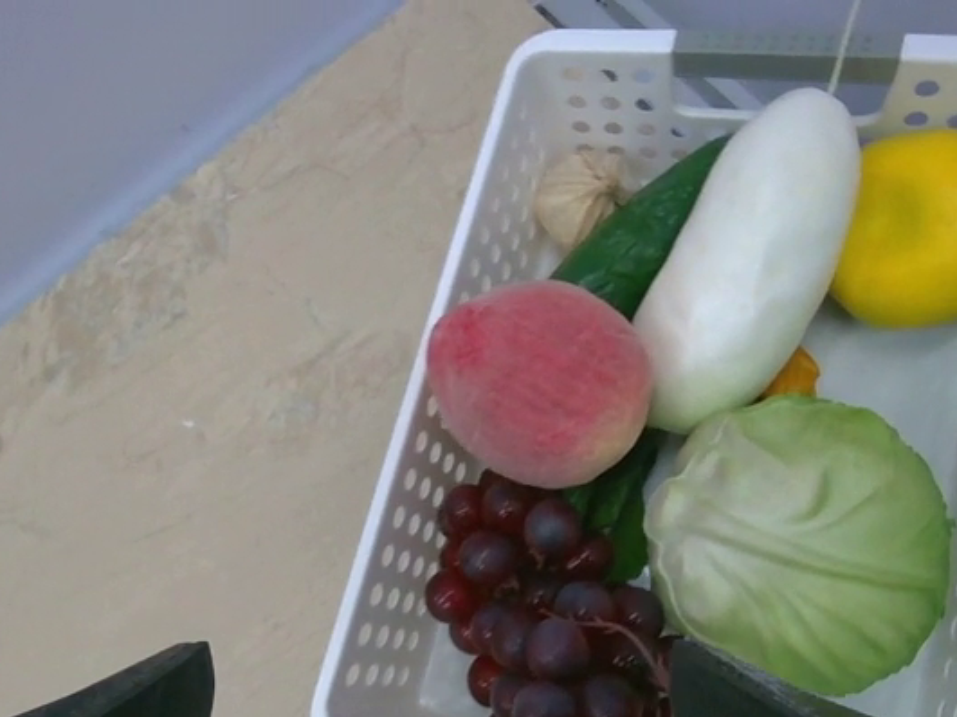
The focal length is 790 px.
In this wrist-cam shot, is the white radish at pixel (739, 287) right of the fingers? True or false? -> true
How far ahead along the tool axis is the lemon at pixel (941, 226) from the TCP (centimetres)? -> 16.4cm
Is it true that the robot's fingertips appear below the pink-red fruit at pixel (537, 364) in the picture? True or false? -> true
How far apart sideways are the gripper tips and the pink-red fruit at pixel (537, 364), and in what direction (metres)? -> 0.032m to the right
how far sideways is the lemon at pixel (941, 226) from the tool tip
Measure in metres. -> 0.176m to the right
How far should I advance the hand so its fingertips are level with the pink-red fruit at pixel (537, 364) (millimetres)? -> 113mm
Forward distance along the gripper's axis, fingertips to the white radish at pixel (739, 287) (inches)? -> 5.8in
